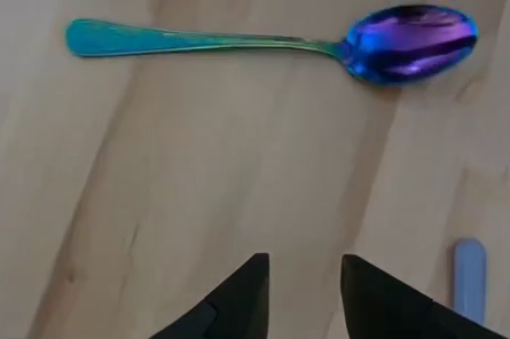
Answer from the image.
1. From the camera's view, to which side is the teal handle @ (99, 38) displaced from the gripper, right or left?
left
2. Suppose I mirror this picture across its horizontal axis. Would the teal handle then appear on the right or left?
left
